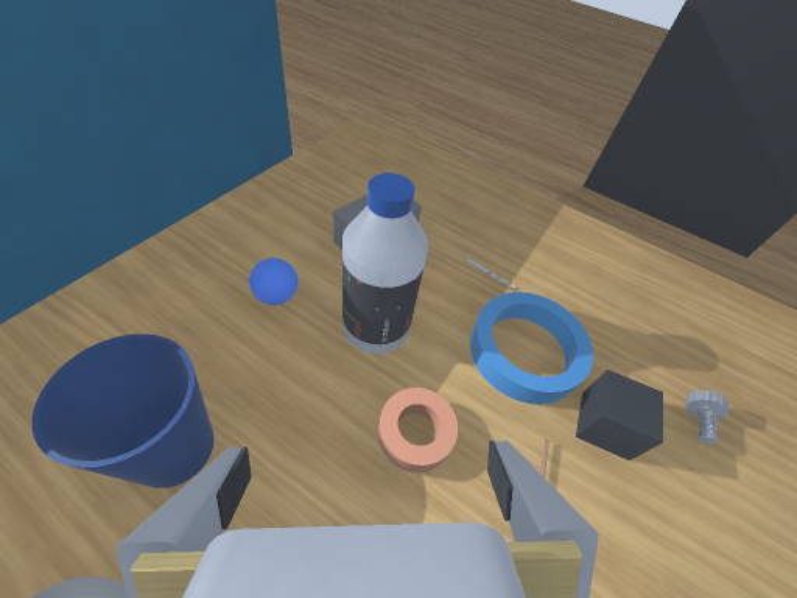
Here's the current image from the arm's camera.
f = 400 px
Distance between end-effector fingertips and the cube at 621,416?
21.3 cm

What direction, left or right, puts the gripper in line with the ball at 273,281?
left

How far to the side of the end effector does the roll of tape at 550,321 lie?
right: 16.3 cm

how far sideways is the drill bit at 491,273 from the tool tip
right: 11.8 cm

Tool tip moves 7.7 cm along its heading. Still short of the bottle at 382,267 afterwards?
yes

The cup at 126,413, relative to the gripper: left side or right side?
left

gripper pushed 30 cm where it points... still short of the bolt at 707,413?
no

